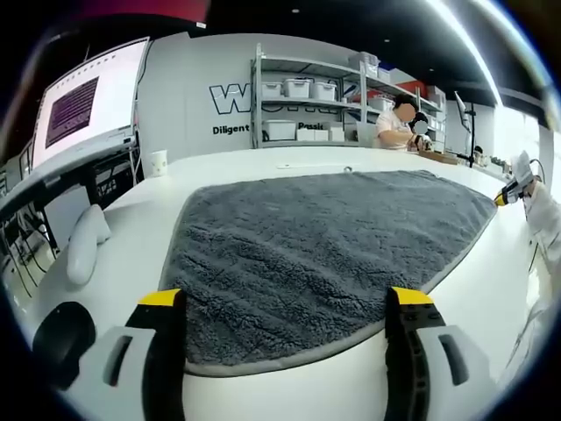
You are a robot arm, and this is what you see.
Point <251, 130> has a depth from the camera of 2.50 m.
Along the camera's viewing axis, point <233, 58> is 1.96 m out.
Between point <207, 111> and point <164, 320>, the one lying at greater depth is point <207, 111>.
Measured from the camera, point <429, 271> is 0.12 m away.
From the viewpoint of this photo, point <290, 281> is 0.13 m away.
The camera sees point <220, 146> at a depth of 2.46 m.
